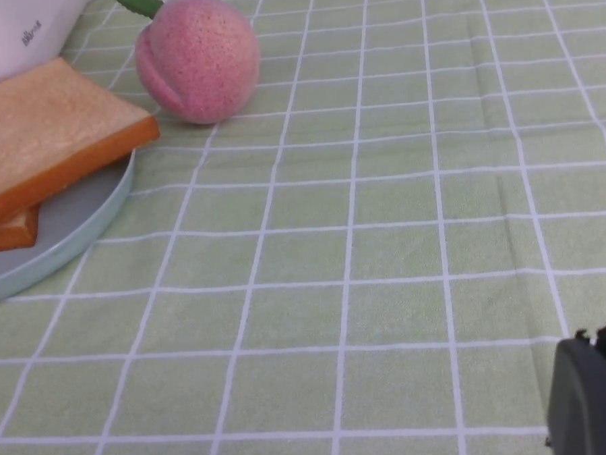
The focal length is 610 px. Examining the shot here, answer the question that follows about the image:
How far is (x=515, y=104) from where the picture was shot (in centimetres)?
37.9

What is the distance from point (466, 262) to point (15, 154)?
0.252 meters

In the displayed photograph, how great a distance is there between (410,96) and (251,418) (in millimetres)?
246

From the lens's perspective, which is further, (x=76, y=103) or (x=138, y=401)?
(x=76, y=103)

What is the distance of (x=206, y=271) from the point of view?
1.055 ft

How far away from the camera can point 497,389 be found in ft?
0.781

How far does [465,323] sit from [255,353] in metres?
0.095

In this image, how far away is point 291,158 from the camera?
0.381 meters

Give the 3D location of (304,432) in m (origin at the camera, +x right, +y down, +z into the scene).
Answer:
(0.001, 0.081, 0.243)

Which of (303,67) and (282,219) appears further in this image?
(303,67)

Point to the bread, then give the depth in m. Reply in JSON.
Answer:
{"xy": [23, 134], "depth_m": 0.367}

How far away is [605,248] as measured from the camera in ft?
0.917

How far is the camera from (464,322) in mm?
265

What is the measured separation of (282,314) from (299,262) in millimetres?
33

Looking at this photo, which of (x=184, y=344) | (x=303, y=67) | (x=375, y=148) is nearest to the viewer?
(x=184, y=344)

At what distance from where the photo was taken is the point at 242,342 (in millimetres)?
282

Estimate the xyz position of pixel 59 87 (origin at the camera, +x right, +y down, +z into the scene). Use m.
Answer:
(-0.151, -0.087, 0.399)

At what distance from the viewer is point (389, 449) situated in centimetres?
23.0

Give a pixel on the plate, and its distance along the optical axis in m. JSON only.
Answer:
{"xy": [54, 234], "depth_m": 0.362}
